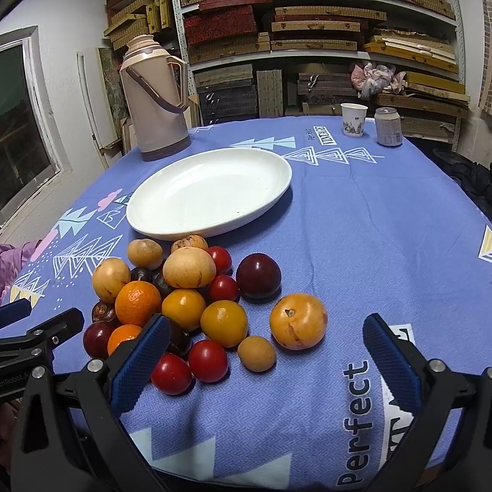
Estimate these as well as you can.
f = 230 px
Question: Measure the width of the dark brown fruit at (259, 274) from the image. In inches, please. Tell me briefly.
Answer: My estimate is 1.5 in.

Question: Tell me the distance between the white plate at (210, 193) and the orange fruit at (138, 300). In inches, please. Tell me briefly.
Answer: My estimate is 9.0 in.

Question: How far apart are the pale round fruit at (189, 267) and the dark brown fruit at (259, 274) in real space, point to point (inches)? Tell me briefly.
Answer: That's roughly 2.3 in.

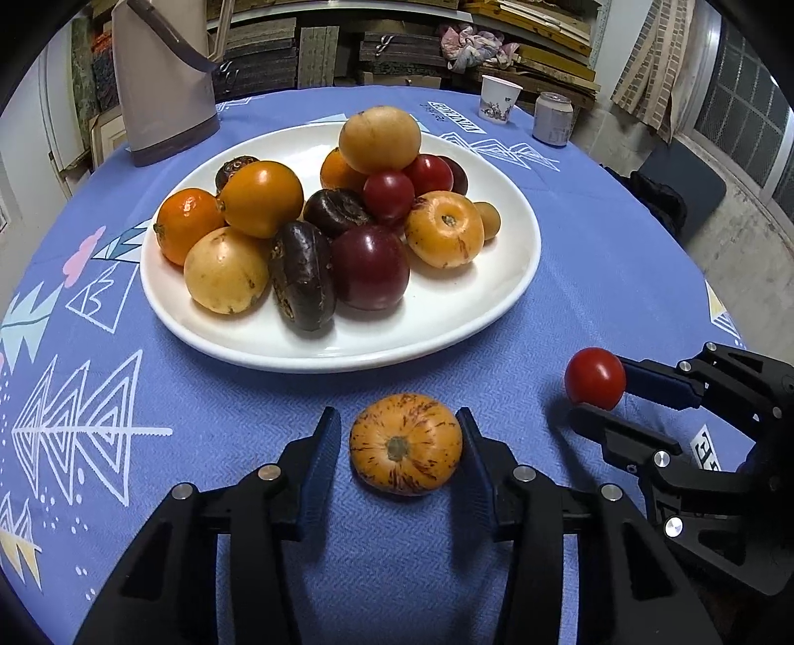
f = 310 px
Question: Tell me the distance between the white plate at (445, 307) and the can at (552, 128). In inches, please. Tell me briefly.
Answer: My estimate is 17.7 in.

Question: How far apart are the speckled orange fruit at (406, 439) and the paper cup at (497, 95) in real space, point to point (inches)? Tell me briefly.
Answer: That's roughly 21.4 in.

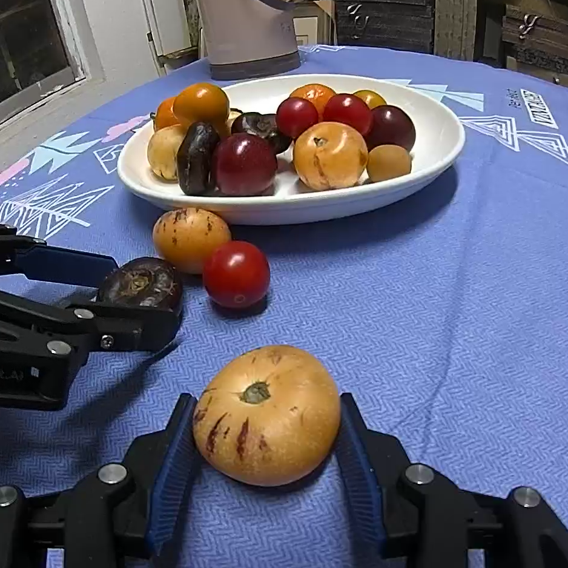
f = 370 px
Question: Tell me the distance between the white round plate at (439, 138) and the red tomato at (238, 269). In inches, please. Tell me briefly.
Answer: My estimate is 7.4 in.

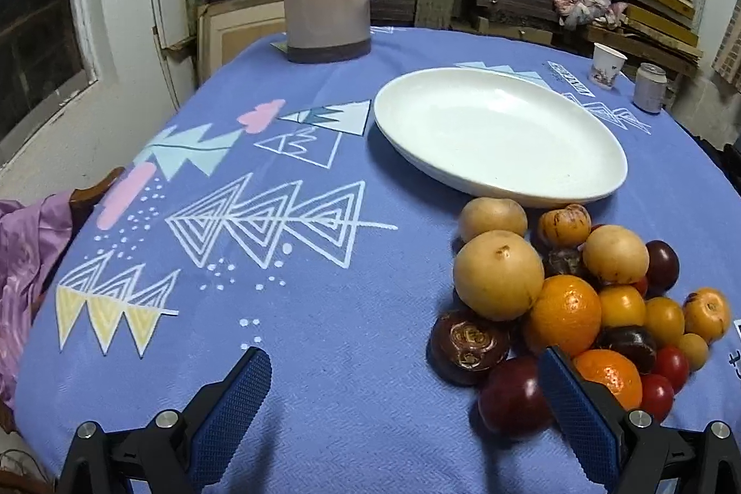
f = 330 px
Question: Tell me the distance between the paper cup at (609, 61) and the heaped fruit at (498, 271). In inches, please. Tell me briefly.
Answer: My estimate is 24.3 in.

